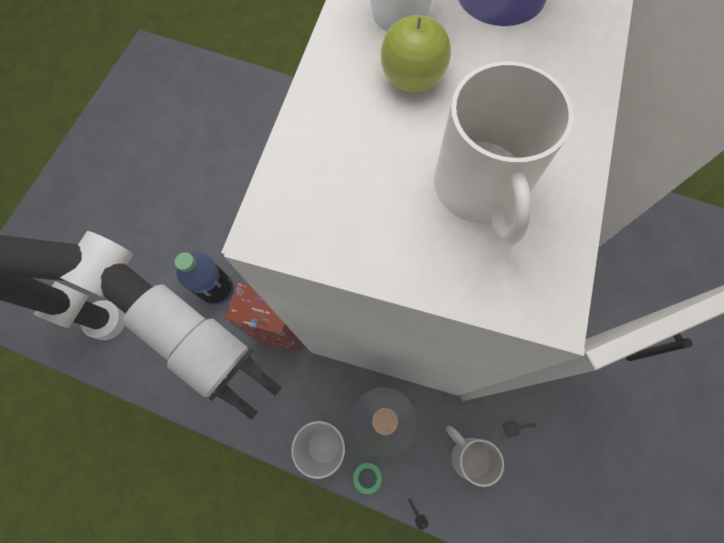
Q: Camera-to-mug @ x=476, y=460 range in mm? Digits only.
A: 792
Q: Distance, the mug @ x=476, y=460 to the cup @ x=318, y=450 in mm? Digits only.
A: 279
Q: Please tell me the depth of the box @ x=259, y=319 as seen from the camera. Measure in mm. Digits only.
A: 699
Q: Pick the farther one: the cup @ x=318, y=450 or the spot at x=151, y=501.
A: spot at x=151, y=501
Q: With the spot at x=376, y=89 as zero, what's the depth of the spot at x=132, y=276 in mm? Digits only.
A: 119
